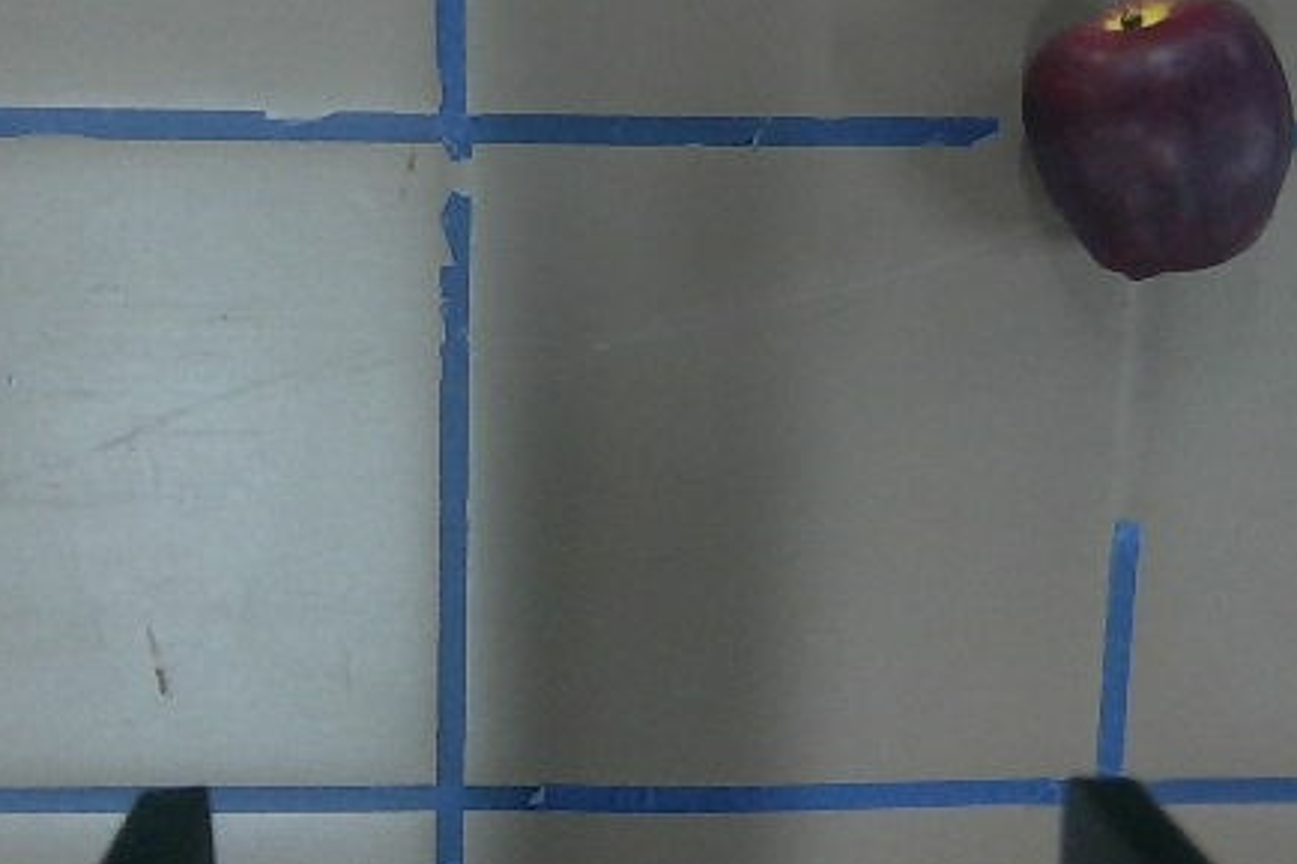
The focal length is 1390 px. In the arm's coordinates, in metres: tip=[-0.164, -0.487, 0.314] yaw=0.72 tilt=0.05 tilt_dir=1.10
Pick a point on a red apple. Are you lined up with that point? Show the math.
Red apple: pixel (1161, 130)
Going straight down, the gripper lands at: (526, 391)
Gap right in the picture: about 0.186 m
Gap up in the picture: about 0.083 m
Picture right, in the arm's axes = (cos(yaw), sin(yaw)) = (cos(0.72), sin(0.72)) = (0.752, 0.659)
Picture up, in the arm's axes = (-sin(yaw), cos(yaw)) = (-0.659, 0.752)
Move = gap right * picture right + gap up * picture up = 0.186 * (0.752, 0.659) + 0.083 * (-0.659, 0.752) = (0.085, 0.185) m
New position = tip + move = (-0.164, -0.487) + (0.085, 0.185) = (-0.079, -0.302) m
Length of the move = sqrt(0.085^2 + 0.185^2) = 0.204 m
Lined up (within 0.02 m)? 0.204 >= 0.02, so no
